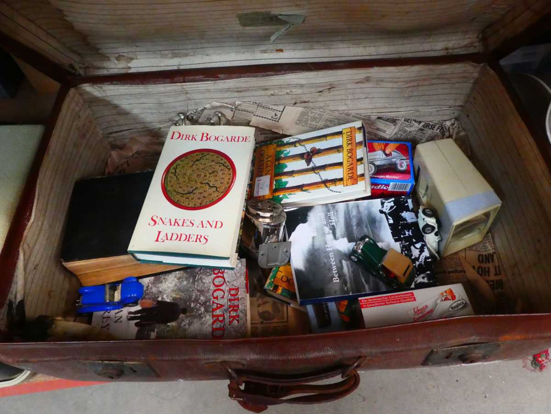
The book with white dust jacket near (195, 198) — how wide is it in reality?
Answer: 14.7 cm
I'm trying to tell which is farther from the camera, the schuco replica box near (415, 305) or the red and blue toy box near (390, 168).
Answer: The red and blue toy box
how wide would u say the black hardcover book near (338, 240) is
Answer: 15.1 cm
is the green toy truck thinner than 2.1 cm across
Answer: No
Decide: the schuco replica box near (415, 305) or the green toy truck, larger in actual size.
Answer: The schuco replica box
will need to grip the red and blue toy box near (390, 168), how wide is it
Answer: 9.8 cm
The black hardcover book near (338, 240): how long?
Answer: 21.1 cm
